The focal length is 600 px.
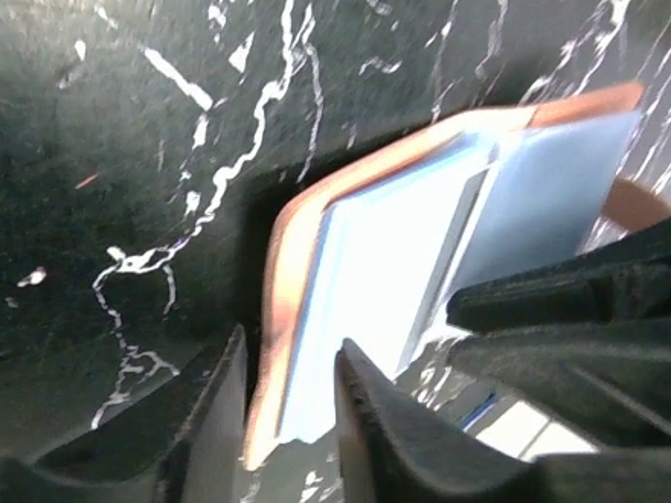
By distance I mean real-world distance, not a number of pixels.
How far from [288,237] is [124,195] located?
0.138 feet

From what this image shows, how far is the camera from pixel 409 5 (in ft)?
0.422

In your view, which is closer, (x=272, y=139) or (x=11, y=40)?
(x=11, y=40)

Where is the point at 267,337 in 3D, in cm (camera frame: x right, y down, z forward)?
(-1.7, 2.2, 15.2)

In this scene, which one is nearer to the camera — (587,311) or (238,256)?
(238,256)

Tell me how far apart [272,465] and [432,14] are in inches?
6.50

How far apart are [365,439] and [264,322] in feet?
0.227

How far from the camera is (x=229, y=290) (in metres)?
0.140

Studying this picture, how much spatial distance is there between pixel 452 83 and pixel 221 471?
0.366ft

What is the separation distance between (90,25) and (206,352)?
0.227ft

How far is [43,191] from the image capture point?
0.295ft

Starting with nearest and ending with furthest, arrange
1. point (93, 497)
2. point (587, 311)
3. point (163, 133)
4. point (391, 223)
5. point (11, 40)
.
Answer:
point (93, 497), point (11, 40), point (163, 133), point (391, 223), point (587, 311)

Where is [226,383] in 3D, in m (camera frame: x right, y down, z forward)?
(-0.020, 0.025, 0.110)

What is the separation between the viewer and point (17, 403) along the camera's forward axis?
0.362ft

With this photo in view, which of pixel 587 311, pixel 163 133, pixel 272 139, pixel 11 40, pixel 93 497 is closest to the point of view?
pixel 93 497

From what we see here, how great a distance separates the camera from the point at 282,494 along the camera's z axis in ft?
0.820

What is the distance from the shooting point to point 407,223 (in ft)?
0.525

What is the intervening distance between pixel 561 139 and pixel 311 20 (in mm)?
116

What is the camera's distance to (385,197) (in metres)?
0.145

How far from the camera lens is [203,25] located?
0.310ft

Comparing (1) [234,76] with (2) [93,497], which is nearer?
(2) [93,497]

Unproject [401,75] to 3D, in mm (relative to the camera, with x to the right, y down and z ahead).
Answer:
(15, -41, 141)

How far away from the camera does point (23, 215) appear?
90 mm
